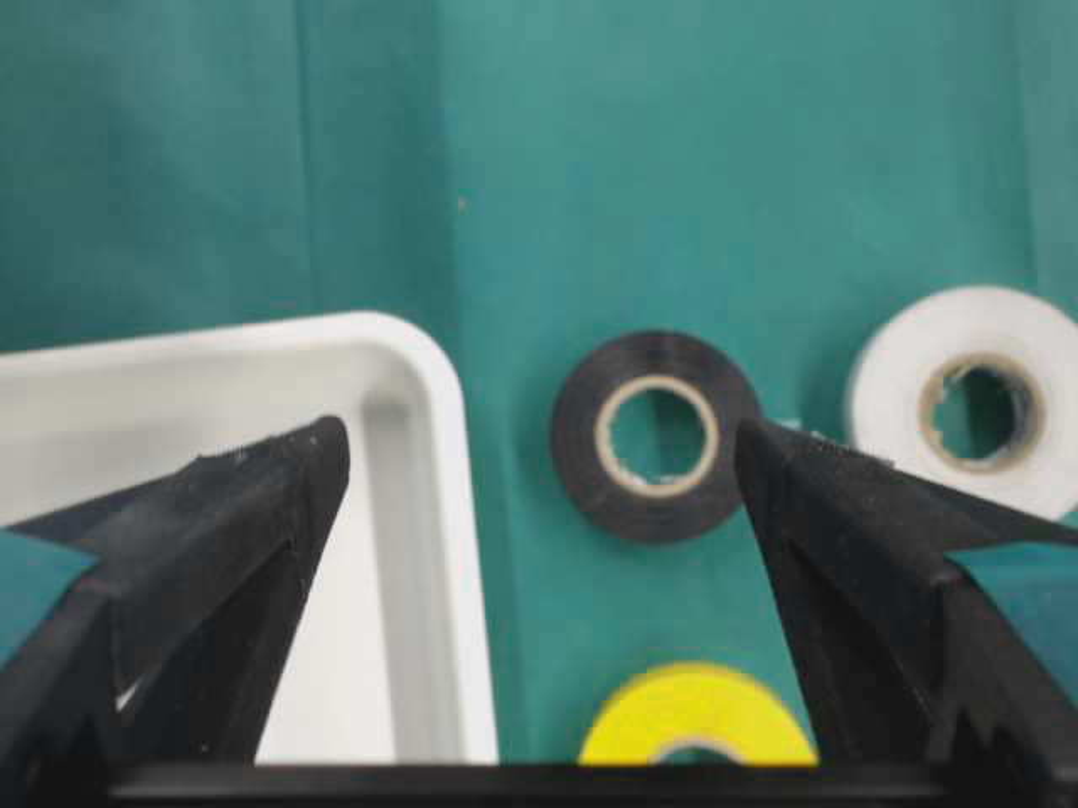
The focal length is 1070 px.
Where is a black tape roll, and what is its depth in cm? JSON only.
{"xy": [634, 362], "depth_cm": 33.0}
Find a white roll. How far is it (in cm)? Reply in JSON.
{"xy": [997, 329], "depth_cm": 32.0}
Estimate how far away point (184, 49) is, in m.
0.381
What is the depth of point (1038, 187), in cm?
33.7
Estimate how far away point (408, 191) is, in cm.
36.1
